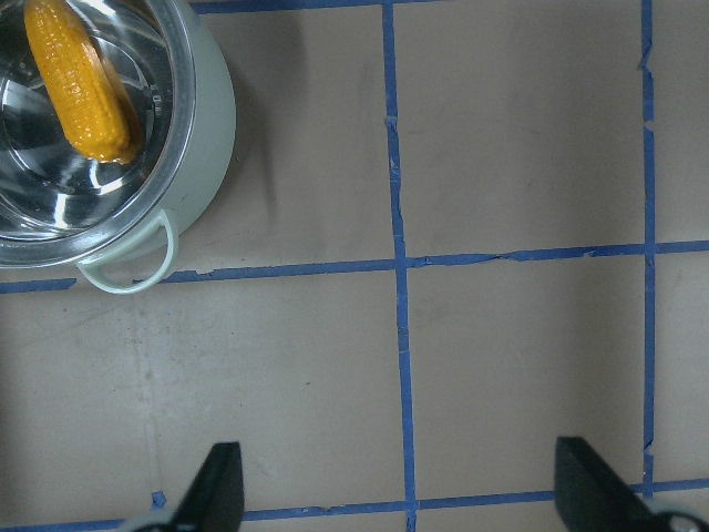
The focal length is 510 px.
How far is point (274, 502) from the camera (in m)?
0.496
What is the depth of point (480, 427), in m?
0.493
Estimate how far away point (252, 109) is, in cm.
46.0
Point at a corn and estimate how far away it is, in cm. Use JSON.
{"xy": [83, 83], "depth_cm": 37.3}
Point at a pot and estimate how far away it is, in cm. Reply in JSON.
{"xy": [206, 144], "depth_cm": 36.2}
